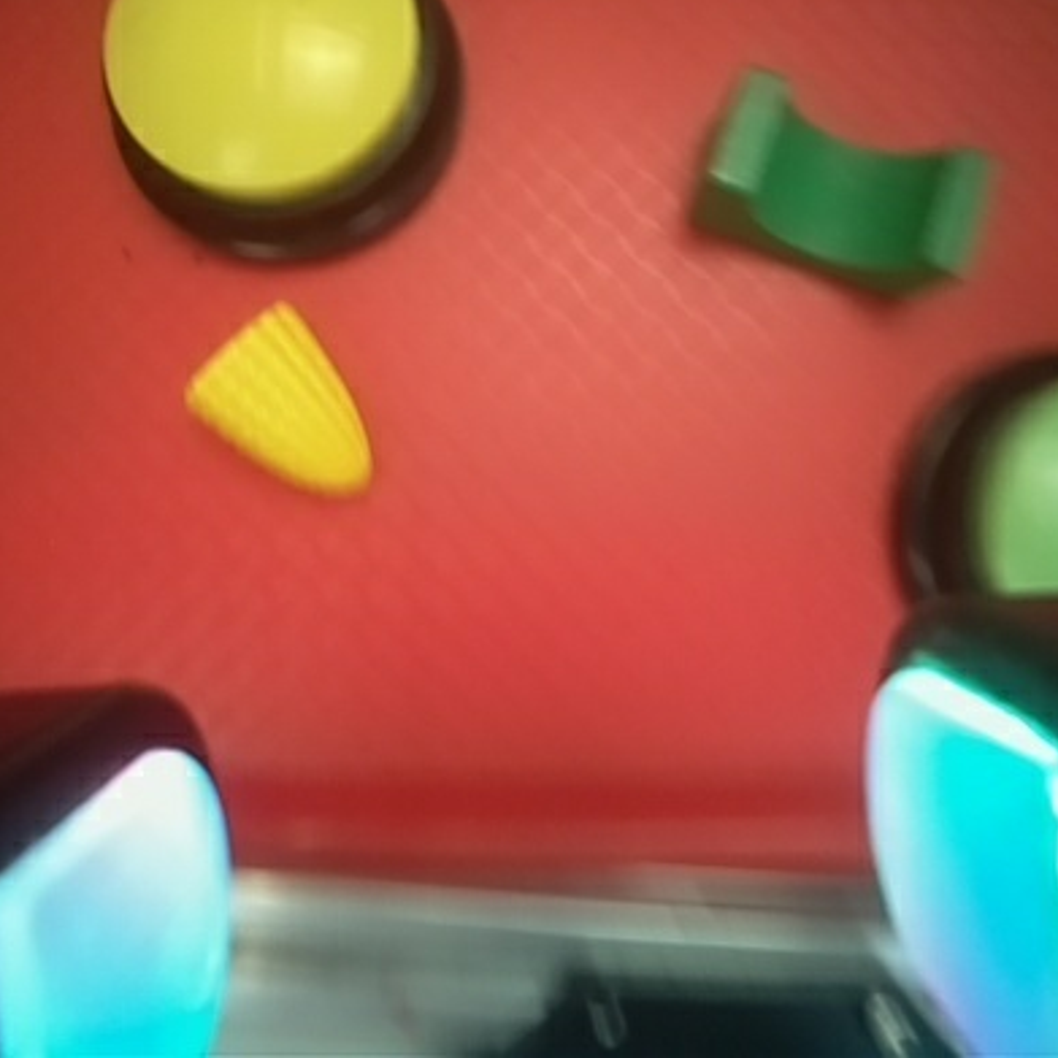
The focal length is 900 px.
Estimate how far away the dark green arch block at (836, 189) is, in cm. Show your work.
True size ≈ 6.1 cm
Endpoints: (711, 142), (972, 240)
Size in pixels = sqrt((972 - 711)^2 + (240 - 142)^2) = 279 px
Distance = focal length * true size / size in pixels = 900 * 6.1 / 279 = 19.7 cm
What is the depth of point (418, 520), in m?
0.21
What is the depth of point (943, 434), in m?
0.21
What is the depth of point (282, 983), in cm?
19.3
